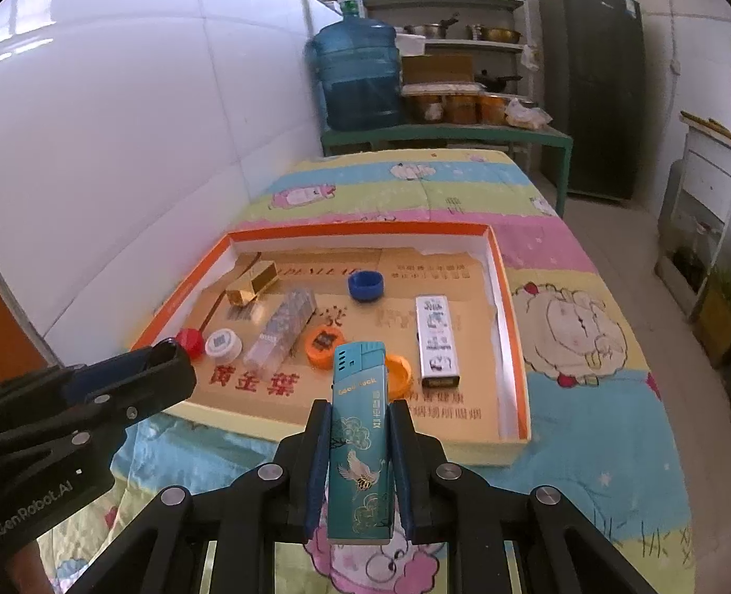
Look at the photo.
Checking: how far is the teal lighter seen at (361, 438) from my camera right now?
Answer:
10.8cm.
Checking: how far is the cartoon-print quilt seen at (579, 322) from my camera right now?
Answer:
23.1cm.
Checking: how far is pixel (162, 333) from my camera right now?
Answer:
25.9cm.
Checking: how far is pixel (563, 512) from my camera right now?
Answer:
5.2cm.
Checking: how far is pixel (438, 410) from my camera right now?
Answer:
18.9cm.
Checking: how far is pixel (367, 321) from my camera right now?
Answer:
25.3cm.
